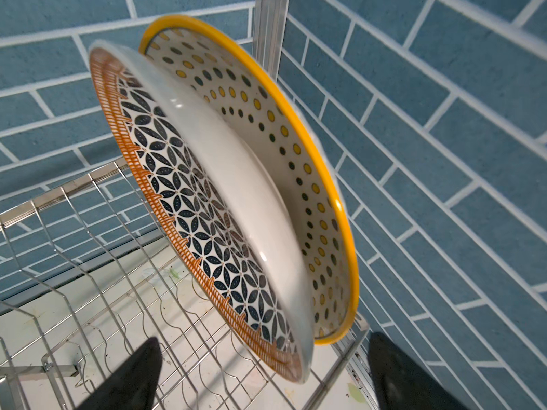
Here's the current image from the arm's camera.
How far apart are the jaw tips and the yellow-rimmed plate at <203, 57>? 12 cm.
